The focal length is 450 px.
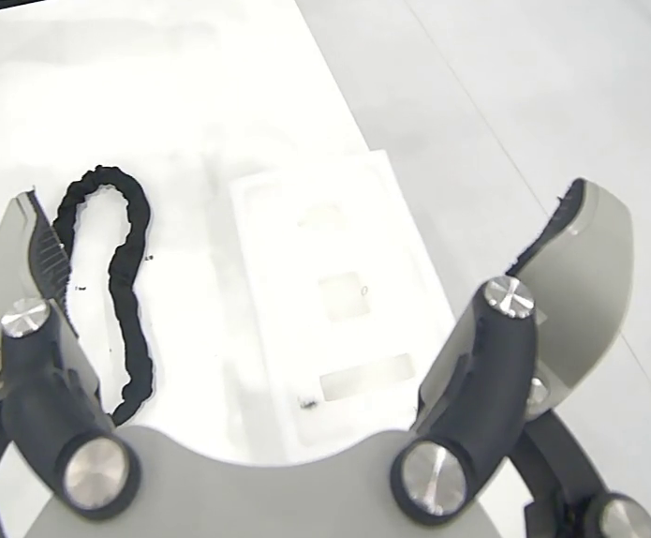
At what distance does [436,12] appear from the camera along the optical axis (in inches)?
58.77

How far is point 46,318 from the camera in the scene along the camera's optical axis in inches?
3.14

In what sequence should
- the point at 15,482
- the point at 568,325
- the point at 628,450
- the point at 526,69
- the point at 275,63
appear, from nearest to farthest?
the point at 568,325, the point at 15,482, the point at 275,63, the point at 628,450, the point at 526,69

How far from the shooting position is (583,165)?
1.386m

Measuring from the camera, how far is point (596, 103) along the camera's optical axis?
4.813 feet

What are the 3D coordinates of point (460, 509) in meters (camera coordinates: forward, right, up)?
(0.062, 0.016, -0.029)

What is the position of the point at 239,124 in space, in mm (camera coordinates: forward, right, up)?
(579, -119, 195)

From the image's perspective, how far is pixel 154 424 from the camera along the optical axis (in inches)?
18.73

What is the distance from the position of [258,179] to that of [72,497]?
0.483 metres

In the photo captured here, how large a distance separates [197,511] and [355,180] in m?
0.503

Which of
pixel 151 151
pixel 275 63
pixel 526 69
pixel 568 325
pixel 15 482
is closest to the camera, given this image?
pixel 568 325

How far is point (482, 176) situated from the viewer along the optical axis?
1.332m

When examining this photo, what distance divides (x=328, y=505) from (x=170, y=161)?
55.6 cm

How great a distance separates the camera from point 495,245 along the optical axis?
127.5 centimetres

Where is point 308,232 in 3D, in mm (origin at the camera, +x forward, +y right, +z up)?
(518, -21, 42)

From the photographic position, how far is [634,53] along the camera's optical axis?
1560 mm

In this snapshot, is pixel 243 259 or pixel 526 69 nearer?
pixel 243 259

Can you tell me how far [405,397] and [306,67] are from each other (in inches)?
17.68

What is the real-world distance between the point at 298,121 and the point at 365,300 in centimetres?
25.9

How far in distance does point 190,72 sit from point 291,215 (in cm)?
27.6

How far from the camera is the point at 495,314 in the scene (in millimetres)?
85

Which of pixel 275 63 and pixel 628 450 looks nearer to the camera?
pixel 275 63

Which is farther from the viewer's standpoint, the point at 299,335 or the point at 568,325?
the point at 299,335
